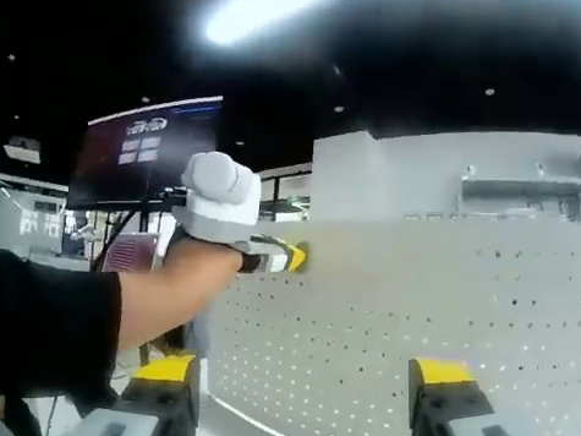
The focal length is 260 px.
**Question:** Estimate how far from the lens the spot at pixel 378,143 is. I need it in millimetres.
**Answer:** Its depth is about 2916 millimetres.

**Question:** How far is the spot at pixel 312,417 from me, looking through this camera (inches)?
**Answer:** Close to 11.9 inches.

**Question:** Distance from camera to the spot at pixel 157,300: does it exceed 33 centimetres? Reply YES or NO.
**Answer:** NO.

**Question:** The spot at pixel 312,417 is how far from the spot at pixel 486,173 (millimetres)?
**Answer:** Around 2748 millimetres.

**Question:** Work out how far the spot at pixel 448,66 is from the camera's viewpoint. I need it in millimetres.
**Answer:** I'd estimate 1671 millimetres.

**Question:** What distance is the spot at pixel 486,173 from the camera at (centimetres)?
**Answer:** Approximately 206.1 centimetres.

